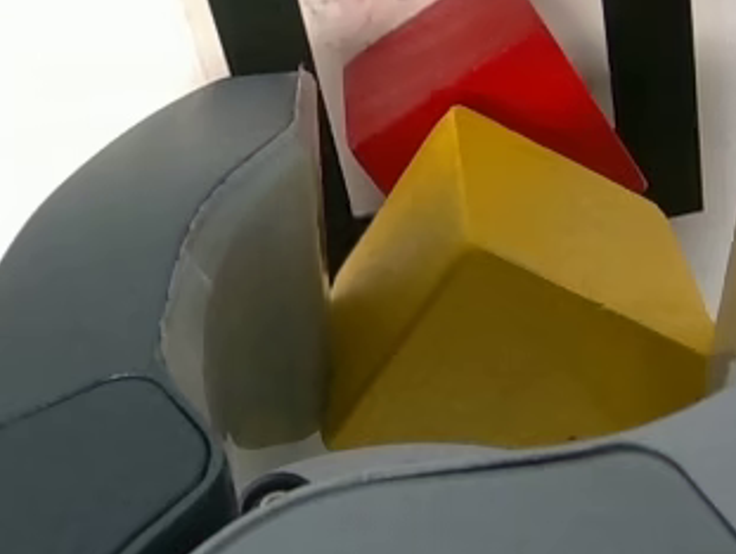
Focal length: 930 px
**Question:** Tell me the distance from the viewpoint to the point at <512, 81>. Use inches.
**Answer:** 6.2

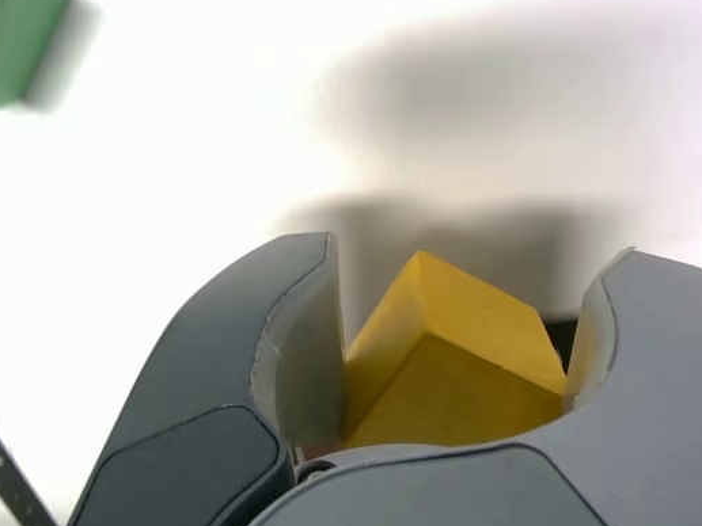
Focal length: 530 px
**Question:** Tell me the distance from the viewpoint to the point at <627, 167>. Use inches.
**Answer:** 6.9

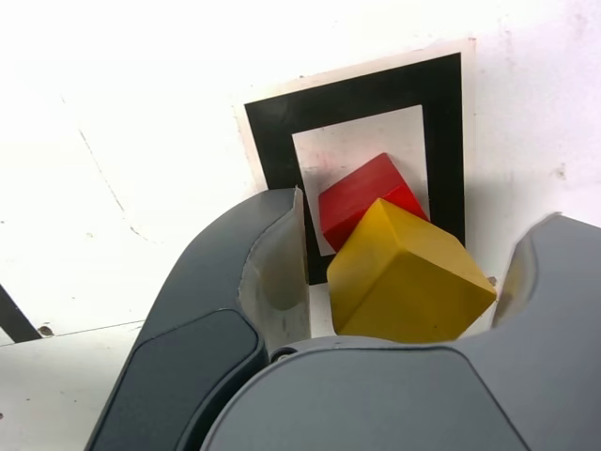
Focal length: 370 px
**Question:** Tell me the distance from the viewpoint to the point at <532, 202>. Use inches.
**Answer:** 7.5

